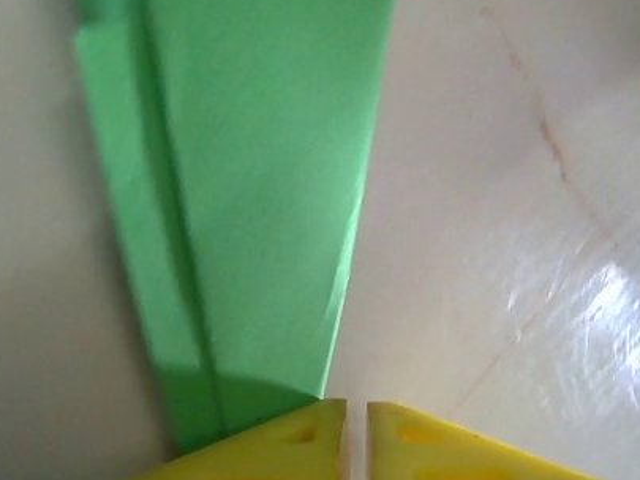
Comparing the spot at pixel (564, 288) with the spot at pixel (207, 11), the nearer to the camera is the spot at pixel (207, 11).
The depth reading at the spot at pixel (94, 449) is 78 millimeters.
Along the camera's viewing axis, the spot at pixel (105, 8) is 64 millimeters out.
